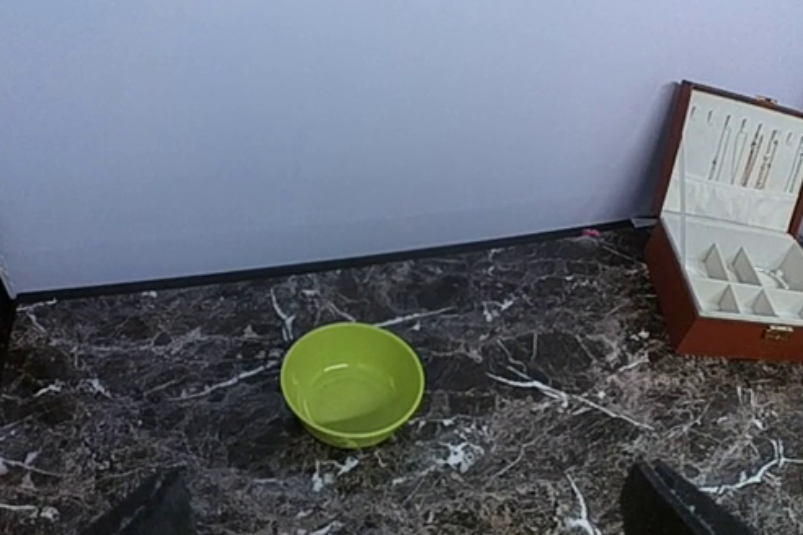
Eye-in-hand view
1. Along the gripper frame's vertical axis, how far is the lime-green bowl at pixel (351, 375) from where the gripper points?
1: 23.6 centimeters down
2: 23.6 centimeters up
1
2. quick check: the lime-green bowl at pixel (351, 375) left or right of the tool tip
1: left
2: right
1
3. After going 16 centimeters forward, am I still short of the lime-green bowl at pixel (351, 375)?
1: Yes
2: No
1
